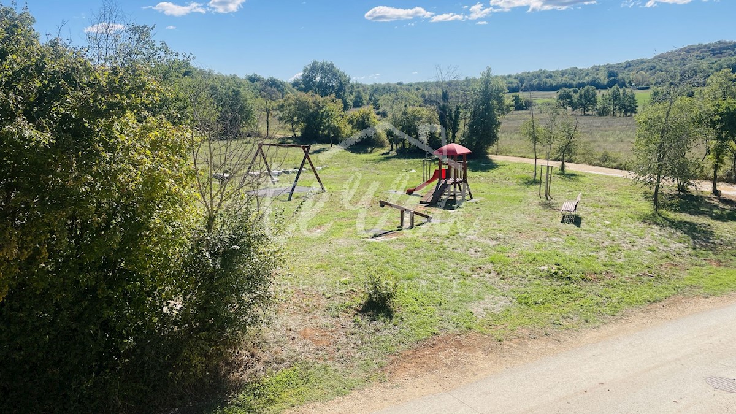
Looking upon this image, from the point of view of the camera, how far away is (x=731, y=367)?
762 centimetres

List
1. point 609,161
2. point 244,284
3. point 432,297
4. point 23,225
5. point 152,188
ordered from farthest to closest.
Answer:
point 609,161, point 432,297, point 244,284, point 152,188, point 23,225

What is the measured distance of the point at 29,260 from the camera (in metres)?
5.40

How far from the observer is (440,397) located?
276 inches

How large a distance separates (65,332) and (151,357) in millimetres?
1273

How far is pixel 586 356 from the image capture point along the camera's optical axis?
318 inches

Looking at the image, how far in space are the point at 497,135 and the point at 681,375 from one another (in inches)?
1254

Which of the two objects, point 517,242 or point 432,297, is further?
point 517,242

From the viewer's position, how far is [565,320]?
939 cm

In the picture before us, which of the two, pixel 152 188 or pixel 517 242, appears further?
pixel 517 242

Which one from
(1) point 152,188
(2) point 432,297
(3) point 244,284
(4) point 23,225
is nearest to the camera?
(4) point 23,225

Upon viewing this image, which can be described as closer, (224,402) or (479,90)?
(224,402)

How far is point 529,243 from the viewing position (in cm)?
1406

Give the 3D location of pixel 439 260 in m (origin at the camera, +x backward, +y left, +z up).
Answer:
(-12.72, -2.20, -1.66)

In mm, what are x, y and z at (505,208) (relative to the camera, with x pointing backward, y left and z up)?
(-19312, -6404, -57)

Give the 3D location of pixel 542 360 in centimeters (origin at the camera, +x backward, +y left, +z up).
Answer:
(-796, -336, -295)

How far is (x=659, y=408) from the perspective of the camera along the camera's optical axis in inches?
258

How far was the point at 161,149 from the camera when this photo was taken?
672 centimetres

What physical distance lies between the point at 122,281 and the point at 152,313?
84cm

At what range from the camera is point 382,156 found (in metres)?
40.1

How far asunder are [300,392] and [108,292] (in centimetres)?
342

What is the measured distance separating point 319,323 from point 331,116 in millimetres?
43818

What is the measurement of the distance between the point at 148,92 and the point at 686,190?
25.4 m
